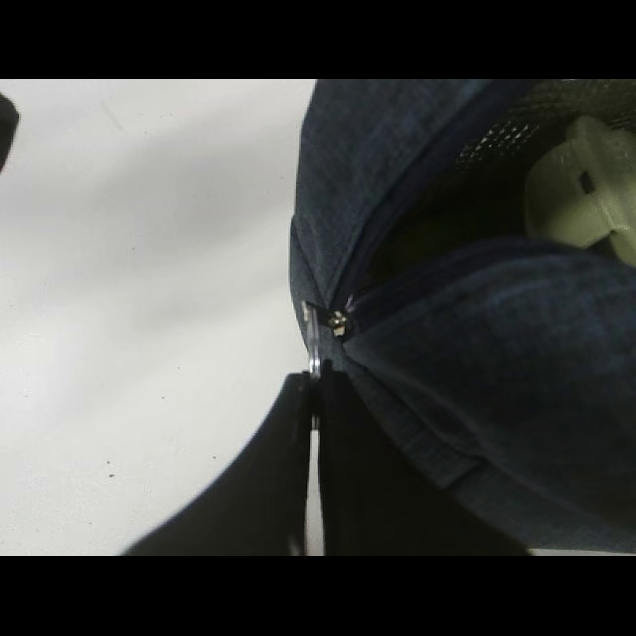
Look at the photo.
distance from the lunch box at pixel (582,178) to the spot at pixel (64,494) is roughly 24 centimetres
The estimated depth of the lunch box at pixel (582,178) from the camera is 17 centimetres.
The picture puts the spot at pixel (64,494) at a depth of 22 centimetres.
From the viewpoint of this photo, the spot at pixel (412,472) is 8 centimetres away.
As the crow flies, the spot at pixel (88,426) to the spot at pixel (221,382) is 6 centimetres.
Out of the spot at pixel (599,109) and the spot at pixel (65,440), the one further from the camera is the spot at pixel (65,440).
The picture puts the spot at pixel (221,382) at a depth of 24 centimetres.
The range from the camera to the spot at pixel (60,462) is 22 centimetres.
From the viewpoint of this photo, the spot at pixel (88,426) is 23 centimetres away.
